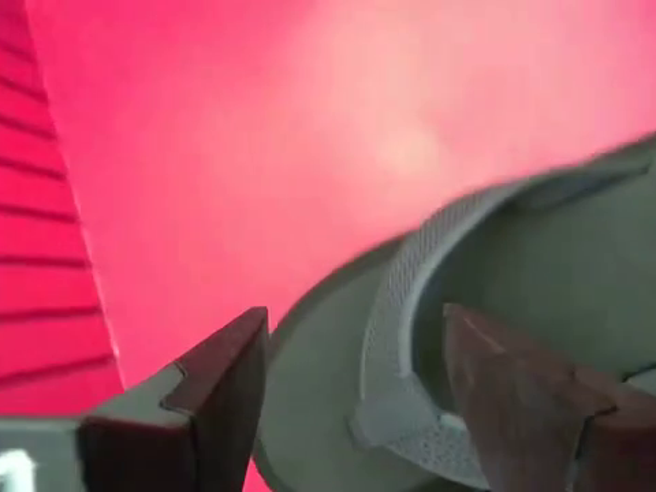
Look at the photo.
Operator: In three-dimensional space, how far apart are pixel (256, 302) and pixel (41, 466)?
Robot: ~8.0 inches
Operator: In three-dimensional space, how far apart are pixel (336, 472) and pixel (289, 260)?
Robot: ~4.1 inches
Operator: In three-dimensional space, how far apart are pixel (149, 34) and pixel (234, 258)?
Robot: ~6.0 inches
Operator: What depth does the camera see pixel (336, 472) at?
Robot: Roughly 7.7 inches from the viewpoint.
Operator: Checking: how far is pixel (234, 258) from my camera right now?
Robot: The depth is 9.6 inches.
